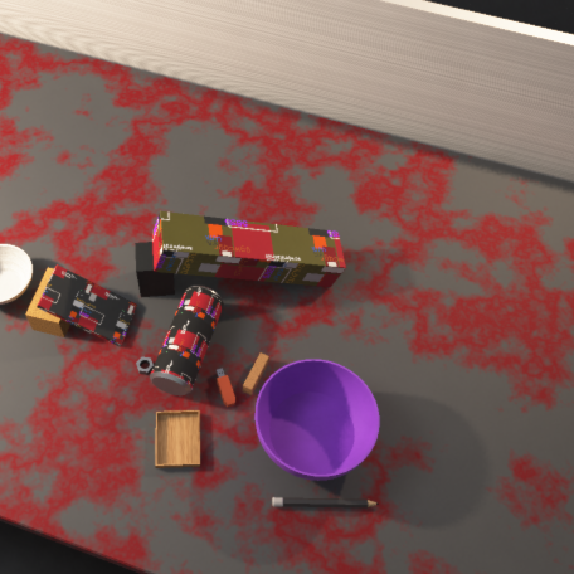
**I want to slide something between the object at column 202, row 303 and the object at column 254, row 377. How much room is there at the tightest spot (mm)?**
Approximately 57 millimeters

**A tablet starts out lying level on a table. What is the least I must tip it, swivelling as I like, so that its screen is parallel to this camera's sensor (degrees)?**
Approximately 32 degrees

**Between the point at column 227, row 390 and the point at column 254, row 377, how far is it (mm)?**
Approximately 38 millimeters

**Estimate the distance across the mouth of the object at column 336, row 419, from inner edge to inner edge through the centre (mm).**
Approximately 136 millimeters

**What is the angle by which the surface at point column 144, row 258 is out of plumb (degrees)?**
Approximately 90 degrees

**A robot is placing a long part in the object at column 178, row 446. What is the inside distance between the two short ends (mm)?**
Approximately 64 millimeters

